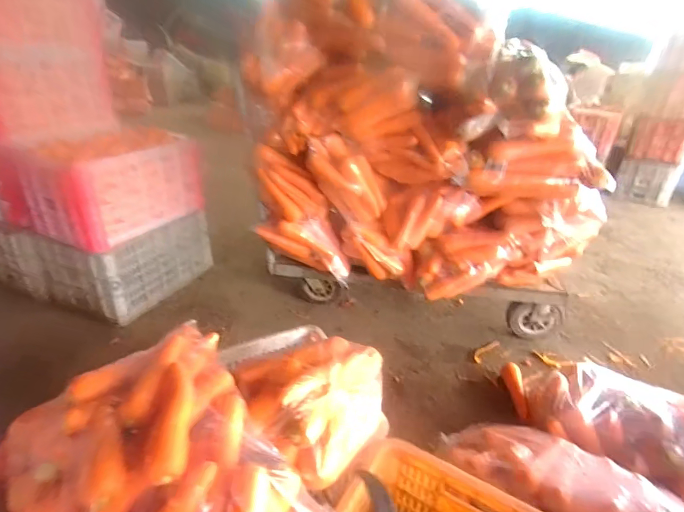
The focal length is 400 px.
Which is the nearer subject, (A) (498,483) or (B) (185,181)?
(A) (498,483)

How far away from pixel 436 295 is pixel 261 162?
2.195 ft

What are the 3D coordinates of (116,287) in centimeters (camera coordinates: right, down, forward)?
(-74.6, 10.5, 131.7)

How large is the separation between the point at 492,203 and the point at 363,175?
0.380 meters

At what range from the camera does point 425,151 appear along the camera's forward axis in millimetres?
1075

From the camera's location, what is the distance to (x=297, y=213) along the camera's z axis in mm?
1249

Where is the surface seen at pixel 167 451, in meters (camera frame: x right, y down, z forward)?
(-0.215, 0.242, 0.490)

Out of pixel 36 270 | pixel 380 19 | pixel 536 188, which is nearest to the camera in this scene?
pixel 380 19

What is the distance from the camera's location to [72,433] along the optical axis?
512 millimetres

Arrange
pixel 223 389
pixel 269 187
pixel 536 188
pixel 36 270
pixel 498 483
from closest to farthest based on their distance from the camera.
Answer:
pixel 223 389, pixel 498 483, pixel 536 188, pixel 269 187, pixel 36 270

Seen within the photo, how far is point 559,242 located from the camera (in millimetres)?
1108

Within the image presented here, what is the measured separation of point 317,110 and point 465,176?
433 millimetres

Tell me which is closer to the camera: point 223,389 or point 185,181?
point 223,389

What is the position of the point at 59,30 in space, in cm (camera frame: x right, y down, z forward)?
(-96.2, -77.1, 135.5)

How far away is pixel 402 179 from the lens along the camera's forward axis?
1.160 metres

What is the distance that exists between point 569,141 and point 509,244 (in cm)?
30.5

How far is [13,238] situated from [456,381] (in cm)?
161.2

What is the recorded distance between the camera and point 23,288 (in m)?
1.561

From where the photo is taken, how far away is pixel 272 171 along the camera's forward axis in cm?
119.1

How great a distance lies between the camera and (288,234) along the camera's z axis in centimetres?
127.0

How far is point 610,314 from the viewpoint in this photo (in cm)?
166.3

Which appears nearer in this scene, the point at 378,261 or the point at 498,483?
the point at 498,483

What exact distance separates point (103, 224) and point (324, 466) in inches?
40.44
